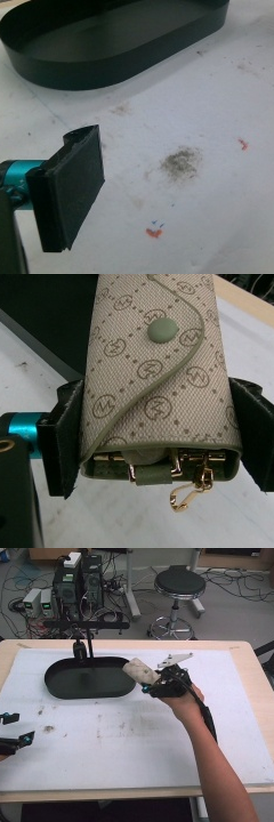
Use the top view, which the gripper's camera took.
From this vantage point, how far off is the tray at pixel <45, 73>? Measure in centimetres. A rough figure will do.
23cm

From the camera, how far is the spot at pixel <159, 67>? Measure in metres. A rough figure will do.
0.26m

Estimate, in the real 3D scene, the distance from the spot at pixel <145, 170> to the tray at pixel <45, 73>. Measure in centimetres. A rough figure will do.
13cm

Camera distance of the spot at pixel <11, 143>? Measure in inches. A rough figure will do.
8in

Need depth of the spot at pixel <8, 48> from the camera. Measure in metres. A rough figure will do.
0.24m

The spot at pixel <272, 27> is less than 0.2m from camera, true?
nope

